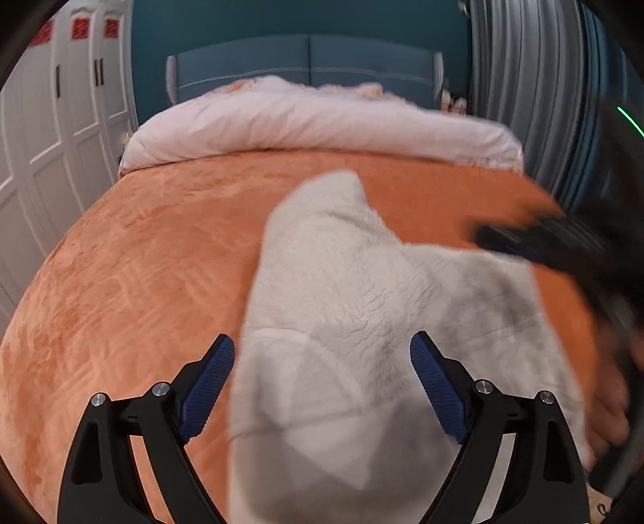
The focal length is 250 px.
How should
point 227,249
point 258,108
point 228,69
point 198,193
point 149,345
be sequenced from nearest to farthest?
point 149,345
point 227,249
point 198,193
point 258,108
point 228,69

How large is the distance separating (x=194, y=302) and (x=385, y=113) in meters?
0.763

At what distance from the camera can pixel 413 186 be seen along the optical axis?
0.550 m

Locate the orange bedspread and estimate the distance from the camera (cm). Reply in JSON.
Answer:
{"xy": [141, 262], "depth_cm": 33.8}

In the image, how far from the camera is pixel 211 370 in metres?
0.085

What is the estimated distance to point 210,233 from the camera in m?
0.397

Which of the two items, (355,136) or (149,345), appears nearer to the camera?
(149,345)

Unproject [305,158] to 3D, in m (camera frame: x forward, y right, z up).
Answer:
(0.679, -0.056, 0.327)

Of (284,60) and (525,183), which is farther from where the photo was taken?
(284,60)

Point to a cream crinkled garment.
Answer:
(362, 314)

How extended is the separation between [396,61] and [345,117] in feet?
3.733

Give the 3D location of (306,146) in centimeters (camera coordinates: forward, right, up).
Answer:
(74.0, -5.7, 40.2)

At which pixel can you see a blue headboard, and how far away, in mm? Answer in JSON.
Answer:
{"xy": [305, 56], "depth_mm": 1144}

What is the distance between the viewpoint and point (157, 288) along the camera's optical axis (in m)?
0.297

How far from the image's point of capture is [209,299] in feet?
0.946

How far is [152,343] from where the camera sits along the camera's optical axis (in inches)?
9.16

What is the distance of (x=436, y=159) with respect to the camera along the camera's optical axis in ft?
2.436

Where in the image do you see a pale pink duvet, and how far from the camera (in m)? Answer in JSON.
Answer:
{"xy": [314, 121], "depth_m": 0.678}

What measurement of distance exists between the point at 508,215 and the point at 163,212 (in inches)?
32.41

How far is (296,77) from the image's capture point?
1231 mm

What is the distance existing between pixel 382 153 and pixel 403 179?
0.209 meters
